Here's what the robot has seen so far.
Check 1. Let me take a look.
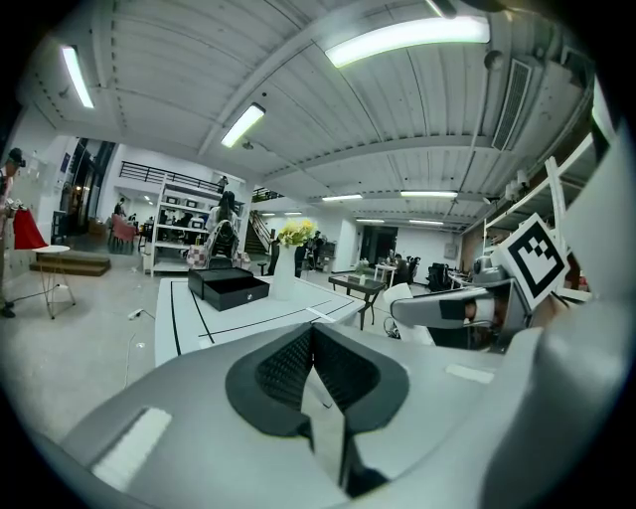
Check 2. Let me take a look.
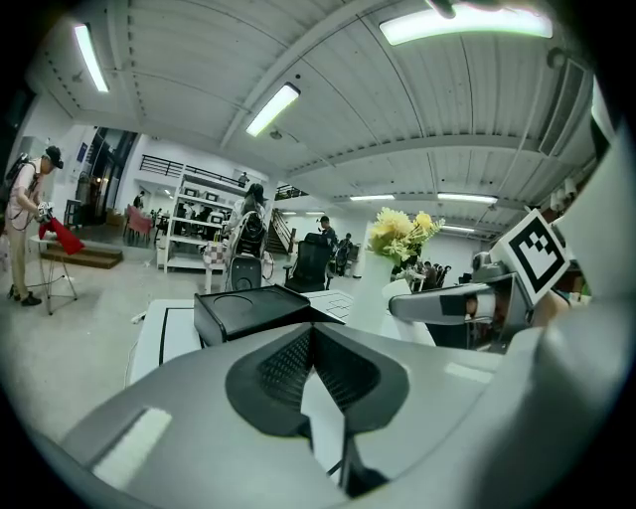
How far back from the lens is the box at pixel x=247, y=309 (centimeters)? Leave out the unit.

28

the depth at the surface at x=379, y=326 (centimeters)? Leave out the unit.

32

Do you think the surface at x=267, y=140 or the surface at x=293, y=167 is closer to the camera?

surface at x=267, y=140

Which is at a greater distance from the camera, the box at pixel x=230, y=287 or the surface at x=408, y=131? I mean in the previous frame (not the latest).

surface at x=408, y=131

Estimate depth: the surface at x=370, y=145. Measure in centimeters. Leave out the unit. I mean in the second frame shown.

221

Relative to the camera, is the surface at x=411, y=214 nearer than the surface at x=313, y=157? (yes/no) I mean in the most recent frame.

No.

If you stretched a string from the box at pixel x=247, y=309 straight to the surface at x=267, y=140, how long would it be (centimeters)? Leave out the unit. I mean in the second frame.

341

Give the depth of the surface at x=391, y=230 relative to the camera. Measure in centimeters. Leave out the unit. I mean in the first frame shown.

471

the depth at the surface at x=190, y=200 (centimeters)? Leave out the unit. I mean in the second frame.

229

